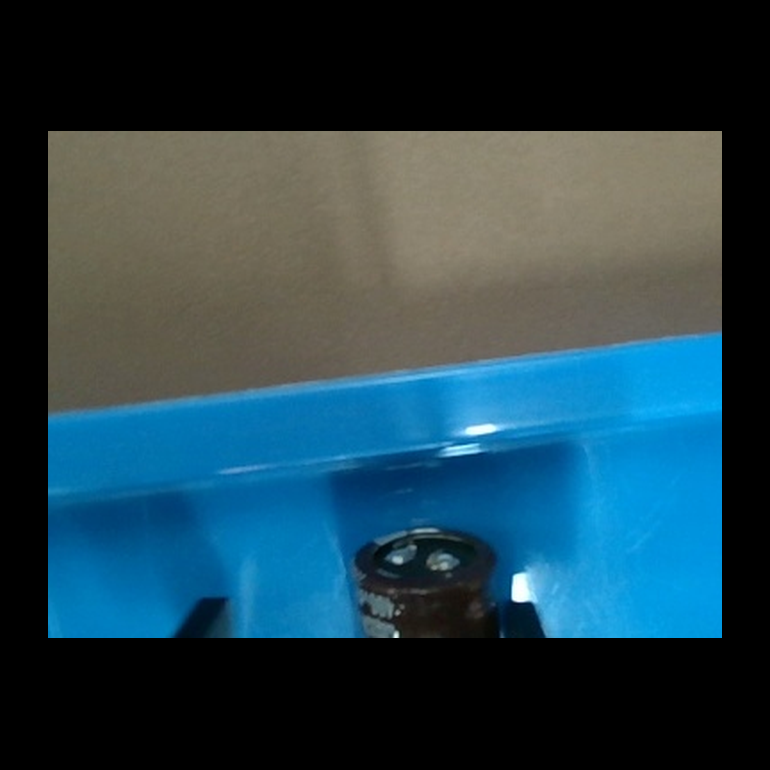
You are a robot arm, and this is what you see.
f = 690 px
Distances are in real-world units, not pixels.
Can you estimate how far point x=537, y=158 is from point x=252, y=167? 5.9 cm
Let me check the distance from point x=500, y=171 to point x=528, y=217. 1.1 cm
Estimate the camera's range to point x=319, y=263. 14.6 cm
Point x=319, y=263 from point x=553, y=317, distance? 5.1 cm
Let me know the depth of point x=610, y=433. 15.2 cm
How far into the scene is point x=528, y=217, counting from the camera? 14.6 cm
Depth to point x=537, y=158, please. 14.4 cm
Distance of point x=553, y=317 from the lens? 14.9 cm
